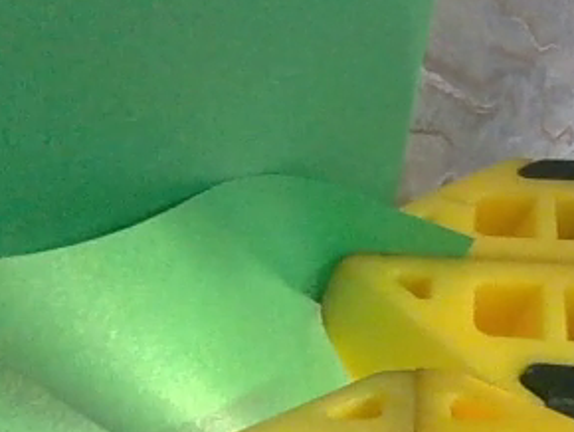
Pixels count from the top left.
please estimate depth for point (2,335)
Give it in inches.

About 3.5 in.

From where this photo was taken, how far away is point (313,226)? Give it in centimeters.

About 12.1 cm.

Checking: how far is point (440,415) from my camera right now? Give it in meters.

About 0.078 m.

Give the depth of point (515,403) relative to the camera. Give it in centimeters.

About 8.0 cm.

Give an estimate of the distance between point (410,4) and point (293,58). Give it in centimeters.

About 2.8 cm.

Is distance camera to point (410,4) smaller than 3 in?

Nope.

